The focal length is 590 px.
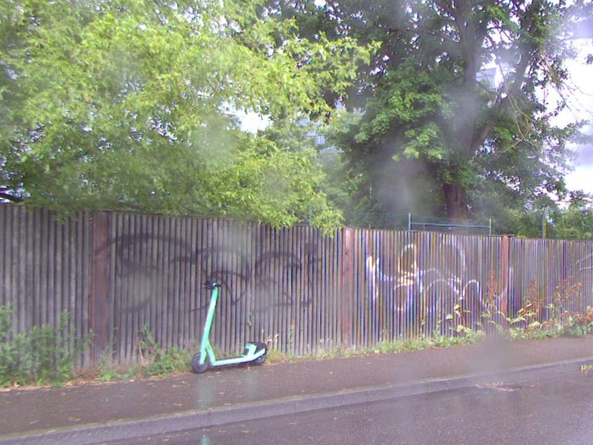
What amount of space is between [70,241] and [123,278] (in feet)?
2.68

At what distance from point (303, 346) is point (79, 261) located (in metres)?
3.61

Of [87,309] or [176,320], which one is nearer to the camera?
[87,309]

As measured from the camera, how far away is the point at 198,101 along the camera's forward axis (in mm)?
6132

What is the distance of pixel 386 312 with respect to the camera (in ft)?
34.2

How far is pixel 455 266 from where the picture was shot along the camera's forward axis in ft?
37.3

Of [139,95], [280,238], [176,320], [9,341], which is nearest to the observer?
[139,95]

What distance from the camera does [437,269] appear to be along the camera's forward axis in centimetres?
1112

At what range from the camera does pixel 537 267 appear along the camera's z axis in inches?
499

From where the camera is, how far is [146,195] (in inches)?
330

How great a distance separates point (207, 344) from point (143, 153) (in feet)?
8.15

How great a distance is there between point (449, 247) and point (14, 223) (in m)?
7.43

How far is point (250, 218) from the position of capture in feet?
30.2

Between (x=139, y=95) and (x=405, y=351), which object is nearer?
(x=139, y=95)

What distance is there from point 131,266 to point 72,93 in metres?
3.29

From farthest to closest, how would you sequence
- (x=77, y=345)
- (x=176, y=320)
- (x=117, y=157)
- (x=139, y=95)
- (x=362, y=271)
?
(x=362, y=271) → (x=176, y=320) → (x=77, y=345) → (x=117, y=157) → (x=139, y=95)

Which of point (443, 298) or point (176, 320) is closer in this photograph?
point (176, 320)

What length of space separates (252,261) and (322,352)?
177cm

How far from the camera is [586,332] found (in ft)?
39.3

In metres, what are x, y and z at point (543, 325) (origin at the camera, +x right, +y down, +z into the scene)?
(5.32, 2.12, 12.26)

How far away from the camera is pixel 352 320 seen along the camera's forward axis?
397 inches

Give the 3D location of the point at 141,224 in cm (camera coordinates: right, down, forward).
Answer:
(-210, 3, 833)

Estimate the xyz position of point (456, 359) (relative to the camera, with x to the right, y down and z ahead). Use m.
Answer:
(3.09, 2.54, 11.14)
